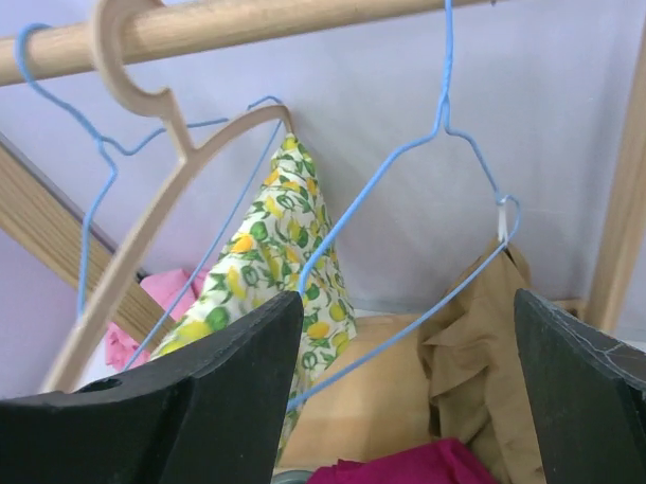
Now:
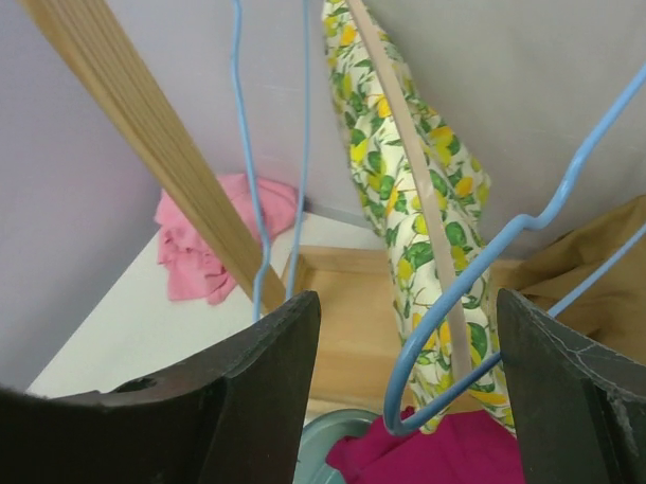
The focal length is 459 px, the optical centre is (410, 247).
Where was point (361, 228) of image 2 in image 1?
hidden
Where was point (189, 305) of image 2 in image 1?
hidden
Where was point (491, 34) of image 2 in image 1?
[355, 141]
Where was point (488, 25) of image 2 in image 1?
[351, 135]
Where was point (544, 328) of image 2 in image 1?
on the gripper
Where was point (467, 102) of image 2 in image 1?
[353, 191]
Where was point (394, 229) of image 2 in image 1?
hidden
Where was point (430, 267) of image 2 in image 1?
hidden
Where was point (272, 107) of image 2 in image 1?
[196, 212]
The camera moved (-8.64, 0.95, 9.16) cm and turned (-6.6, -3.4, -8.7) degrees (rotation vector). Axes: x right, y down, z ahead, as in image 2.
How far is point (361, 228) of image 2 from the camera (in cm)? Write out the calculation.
In image 1: hidden, so can't triangulate
Depth by eye ≈ 76.3 cm
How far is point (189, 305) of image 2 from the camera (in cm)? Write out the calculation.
In image 1: hidden, so can't triangulate
Depth by eye ≈ 71.5 cm
